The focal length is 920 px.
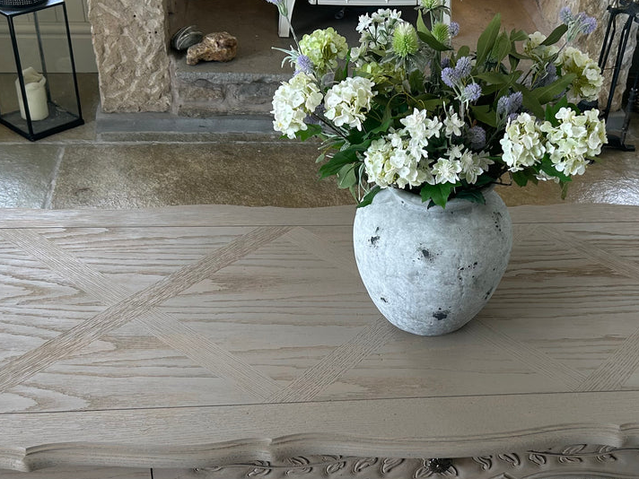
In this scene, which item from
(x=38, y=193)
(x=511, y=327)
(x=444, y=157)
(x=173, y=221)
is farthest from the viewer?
(x=38, y=193)

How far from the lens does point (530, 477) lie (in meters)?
1.47

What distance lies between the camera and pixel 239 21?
334 cm

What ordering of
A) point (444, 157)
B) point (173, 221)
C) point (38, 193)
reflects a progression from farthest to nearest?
point (38, 193), point (173, 221), point (444, 157)

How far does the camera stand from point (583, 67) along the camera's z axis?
1.41 m

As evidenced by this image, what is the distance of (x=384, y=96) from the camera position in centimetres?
139

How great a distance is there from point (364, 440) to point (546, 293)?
1.68 ft

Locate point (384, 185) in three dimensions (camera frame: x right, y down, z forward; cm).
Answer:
(10, -8, 136)

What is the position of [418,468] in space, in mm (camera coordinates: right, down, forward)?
(162, 376, 1480)

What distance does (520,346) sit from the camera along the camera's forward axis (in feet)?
5.08

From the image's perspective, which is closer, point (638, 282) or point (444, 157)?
point (444, 157)

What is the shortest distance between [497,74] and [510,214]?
429 millimetres

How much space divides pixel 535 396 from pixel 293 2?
2246 mm

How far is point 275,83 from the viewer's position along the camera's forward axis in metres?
3.11

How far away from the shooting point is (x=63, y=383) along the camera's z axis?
1479 millimetres

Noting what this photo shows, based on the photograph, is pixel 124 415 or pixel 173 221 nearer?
pixel 124 415

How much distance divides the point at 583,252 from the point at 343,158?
0.63 m

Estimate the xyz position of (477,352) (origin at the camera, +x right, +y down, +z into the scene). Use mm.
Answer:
(269, 193, 1536)

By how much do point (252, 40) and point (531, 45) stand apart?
6.33 ft

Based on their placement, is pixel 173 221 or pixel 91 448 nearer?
pixel 91 448

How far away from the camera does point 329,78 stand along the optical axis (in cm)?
143

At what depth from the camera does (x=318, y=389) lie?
146 cm

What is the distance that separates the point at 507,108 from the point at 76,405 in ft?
2.59
